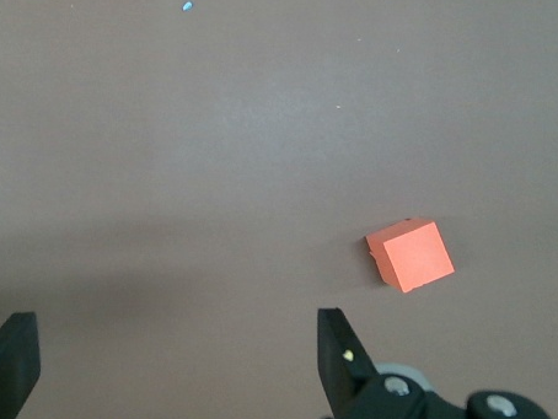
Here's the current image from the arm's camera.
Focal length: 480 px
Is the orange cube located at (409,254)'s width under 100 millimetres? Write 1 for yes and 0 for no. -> 1
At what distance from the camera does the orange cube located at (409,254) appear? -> 511 millimetres
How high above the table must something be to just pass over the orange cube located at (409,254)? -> 61 millimetres
